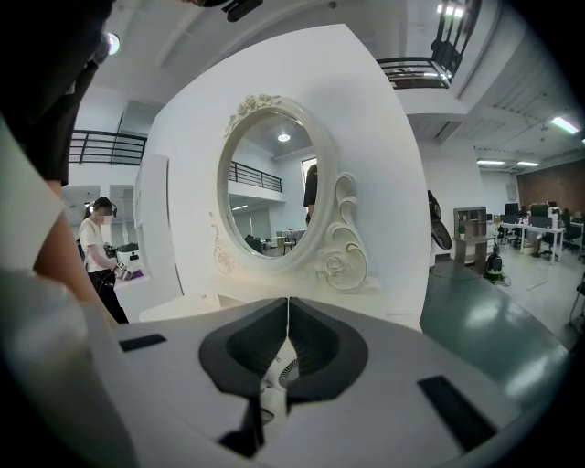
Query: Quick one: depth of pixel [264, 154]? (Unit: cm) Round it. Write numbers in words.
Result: Fifty centimetres.
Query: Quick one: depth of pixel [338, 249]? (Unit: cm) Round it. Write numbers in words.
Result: Thirty-five centimetres.
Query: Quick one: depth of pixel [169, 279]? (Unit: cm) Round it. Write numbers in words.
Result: One hundred one centimetres.
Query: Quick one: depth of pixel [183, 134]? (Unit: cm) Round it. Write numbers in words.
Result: Eighty centimetres.
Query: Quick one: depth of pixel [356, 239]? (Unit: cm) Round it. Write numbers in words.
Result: Thirty-three centimetres.
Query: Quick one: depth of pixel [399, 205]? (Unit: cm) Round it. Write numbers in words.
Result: Thirty centimetres.
